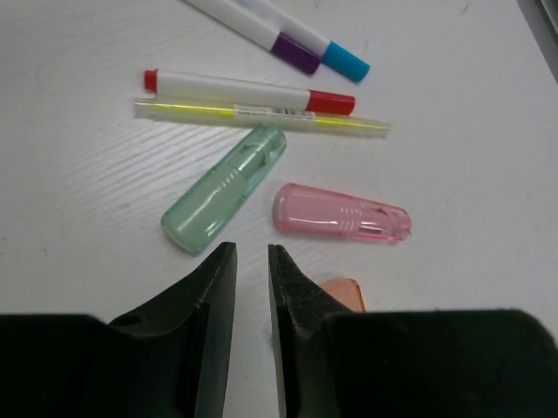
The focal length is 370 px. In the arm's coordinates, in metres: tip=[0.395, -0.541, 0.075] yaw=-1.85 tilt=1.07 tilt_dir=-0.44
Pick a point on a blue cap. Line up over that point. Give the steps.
Blue cap: pixel (339, 59)
Spot straight below the gripper: (227, 255)
Error right in the picture ≈ 0.065 m
Error up in the picture ≈ 0.118 m
Picture right, in the arm's axes = (cos(yaw), sin(yaw)) = (cos(-1.85), sin(-1.85)) = (-0.276, -0.961)
Picture up, in the arm's axes = (-sin(yaw), cos(yaw)) = (0.961, -0.276)
Move = error right × picture right + error up × picture up = 0.065 × (-0.276, -0.961) + 0.118 × (0.961, -0.276) = (0.095, -0.095) m
Goal = tip + move = (0.395, -0.541) + (0.095, -0.095) = (0.490, -0.636) m
Length of the move = √(0.095² + (-0.095)²) = 0.134 m
Lined up already (within 0.02 m)? 0.134 ≥ 0.02, so no
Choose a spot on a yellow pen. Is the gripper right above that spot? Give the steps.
Yellow pen: pixel (161, 109)
Spot straight below the gripper: (227, 255)
Error right in the picture ≈ -0.038 m
Error up in the picture ≈ 0.079 m
Picture right, in the arm's axes = (cos(yaw), sin(yaw)) = (cos(-1.85), sin(-1.85)) = (-0.276, -0.961)
Picture up, in the arm's axes = (-sin(yaw), cos(yaw)) = (0.961, -0.276)
Move = error right × picture right + error up × picture up = -0.038 × (-0.276, -0.961) + 0.079 × (0.961, -0.276) = (0.086, 0.015) m
Goal = tip + move = (0.395, -0.541) + (0.086, 0.015) = (0.481, -0.526) m
Length of the move = √(0.086² + 0.015²) = 0.087 m
Lined up (within 0.02 m)? 0.087 ≥ 0.02, so no
